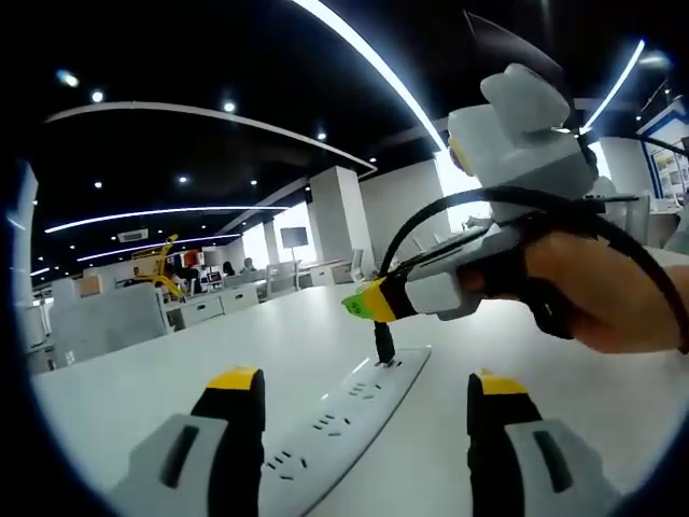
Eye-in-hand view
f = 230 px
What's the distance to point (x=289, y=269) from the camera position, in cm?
246.9

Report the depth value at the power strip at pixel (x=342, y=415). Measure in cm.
13.7

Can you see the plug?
Yes

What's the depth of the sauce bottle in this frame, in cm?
Sauce bottle not found

